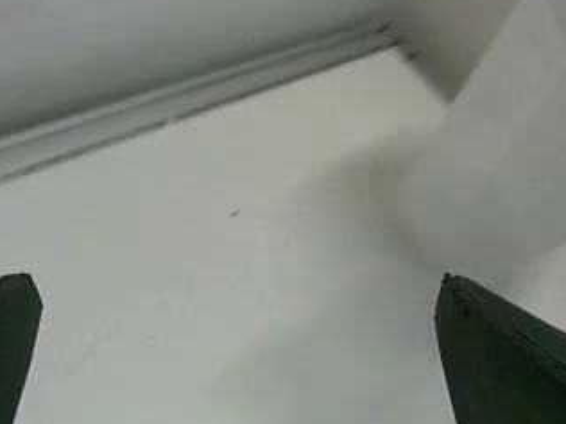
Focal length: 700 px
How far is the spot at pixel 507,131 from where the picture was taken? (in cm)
62.0
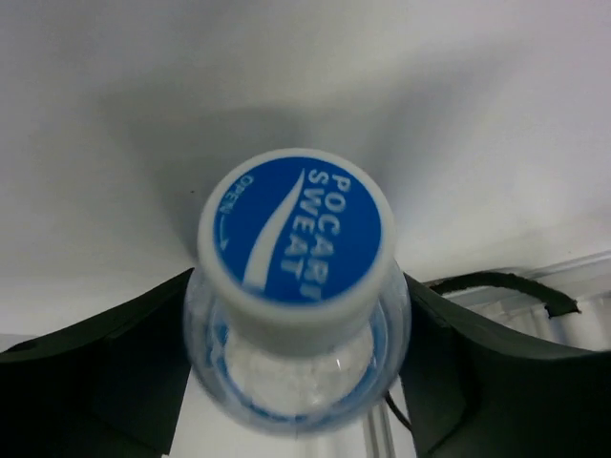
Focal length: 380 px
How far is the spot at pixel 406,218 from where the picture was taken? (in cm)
13.0
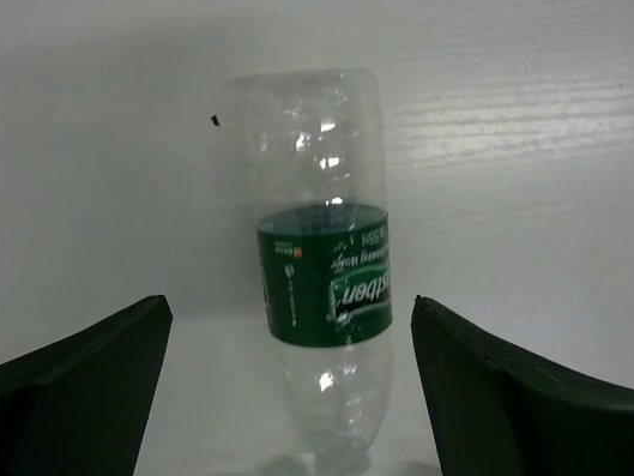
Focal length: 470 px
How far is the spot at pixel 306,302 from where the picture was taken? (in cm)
20.9
